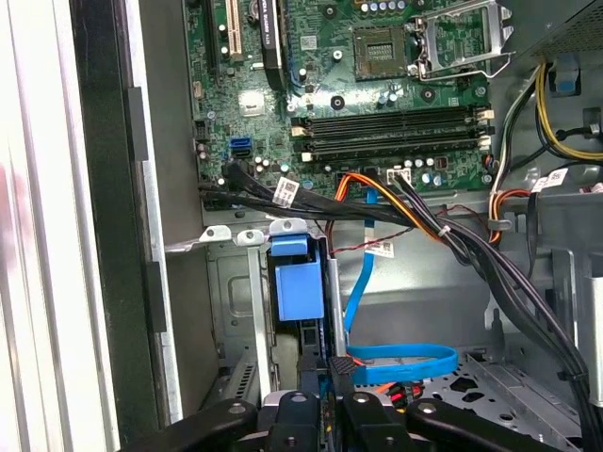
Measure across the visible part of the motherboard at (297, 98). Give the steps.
Physical span ≈ 24.6 cm
Edge pixels: (192, 98), (488, 98)
Span in the image = 488 − 192 = 296 px
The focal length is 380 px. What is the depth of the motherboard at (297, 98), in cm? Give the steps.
Distance from the camera = focal length × physical span ÷ span in the image = 380 × 24.6 ÷ 296 = 31.6 cm
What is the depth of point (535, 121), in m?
0.29
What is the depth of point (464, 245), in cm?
25.5
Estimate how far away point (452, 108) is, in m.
0.30
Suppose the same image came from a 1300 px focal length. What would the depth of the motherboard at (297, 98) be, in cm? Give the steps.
Distance from the camera = focal length × physical span ÷ span in the image = 1300 × 24.6 ÷ 296 = 108.0 cm
